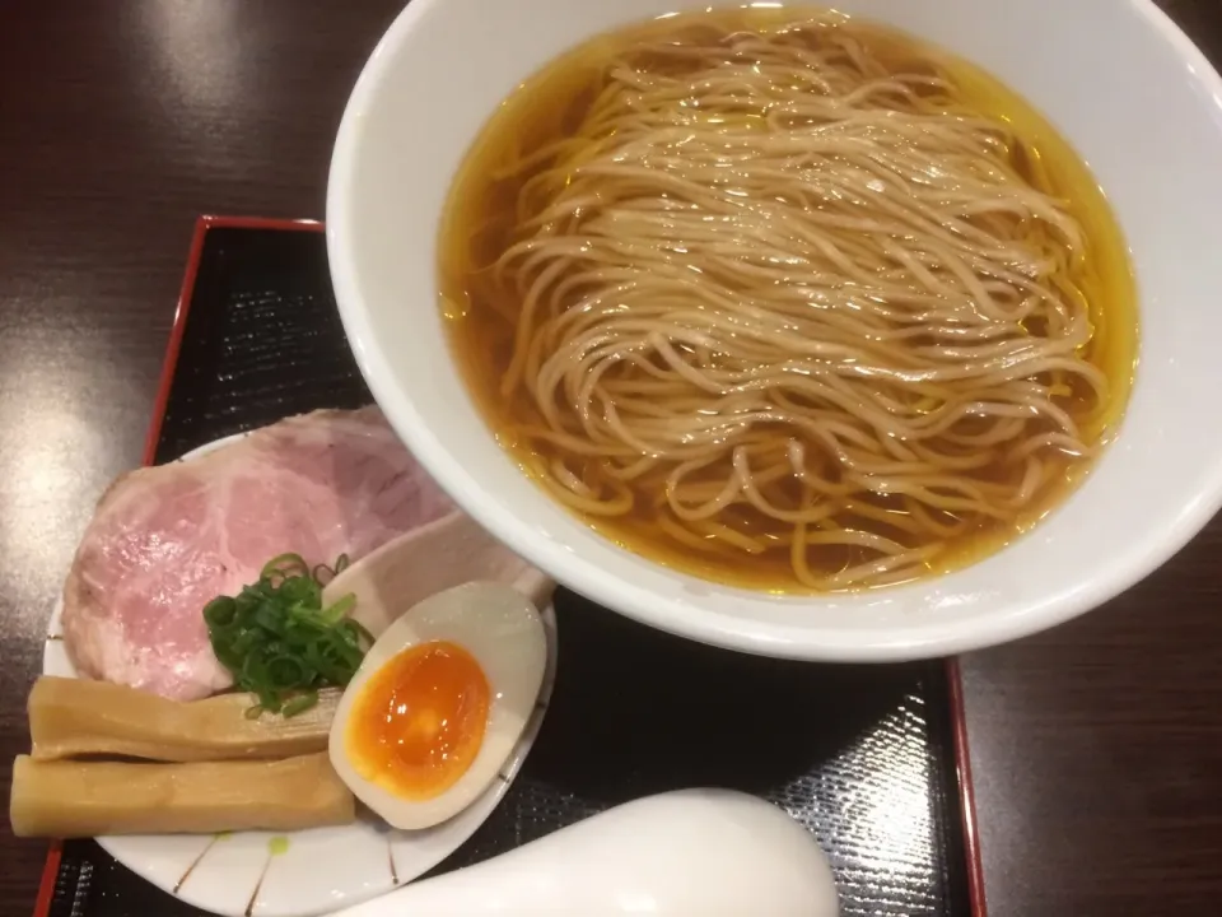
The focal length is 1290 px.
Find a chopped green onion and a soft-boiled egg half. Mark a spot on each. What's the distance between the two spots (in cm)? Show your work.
Chopped green onion: pixel (287, 636), depth: about 27.2 cm
Soft-boiled egg half: pixel (441, 704), depth: about 26.9 cm
Gap across the image: about 3.6 cm
Depth gap = 27.2 - 26.9 = 0.3 cm
Total distance = sqrt(gap across the image^2 + depth gap^2) = sqrt(3.6^2 + 0.3^2) = 3.6 cm
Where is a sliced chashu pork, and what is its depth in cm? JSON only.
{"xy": [232, 538], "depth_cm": 29.2}
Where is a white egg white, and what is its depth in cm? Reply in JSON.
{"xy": [502, 666], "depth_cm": 27.0}
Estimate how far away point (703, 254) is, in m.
0.269
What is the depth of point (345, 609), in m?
0.277
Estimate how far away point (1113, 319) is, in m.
0.263
